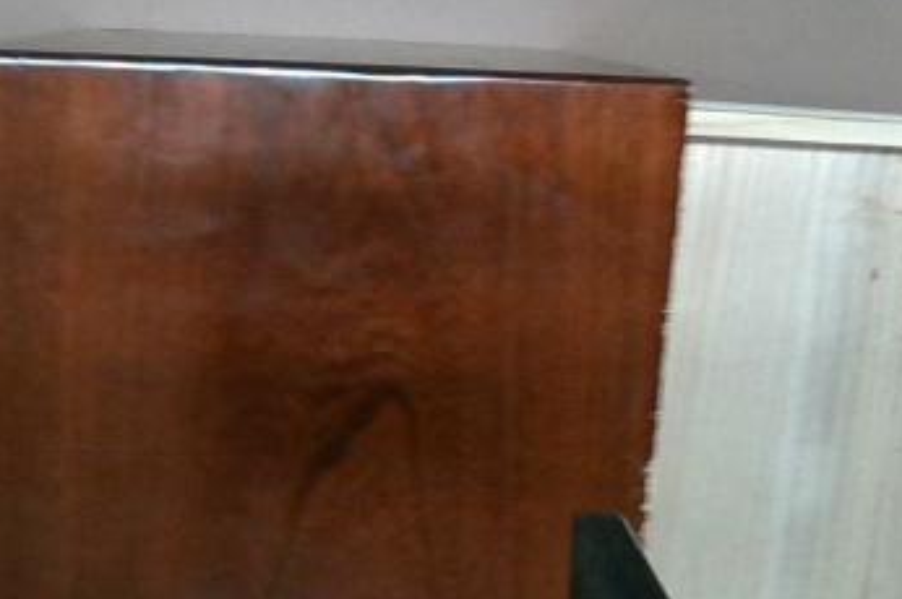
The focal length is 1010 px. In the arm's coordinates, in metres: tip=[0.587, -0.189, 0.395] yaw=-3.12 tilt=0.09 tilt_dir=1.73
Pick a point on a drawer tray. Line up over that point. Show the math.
Drawer tray: pixel (843, 402)
Spot straight below the gripper: (302, 235)
Offset right in the image ~ 0.248 m
Offset up in the image ~ -0.111 m
Image right, in the arm's axes = (cos(yaw), sin(yaw)) = (cos(-3.12), sin(-3.12)) = (-1.000, -0.022)
Image up, in the arm's axes = (-sin(yaw), cos(yaw)) = (0.022, -1.000)
Move = offset right * image right + offset up * image up = 0.248 * (-1.000, -0.022) + (-0.111) * (0.022, -1.000) = (-0.250, 0.106) m
Goal = tip + move = (0.587, -0.189) + (-0.250, 0.106) = (0.337, -0.083) m
Distance to move = sqrt((-0.250)**2 + 0.106**2) = 0.272 m
Lined up before moving (within 0.02 m)? 0.272 >= 0.02, so no
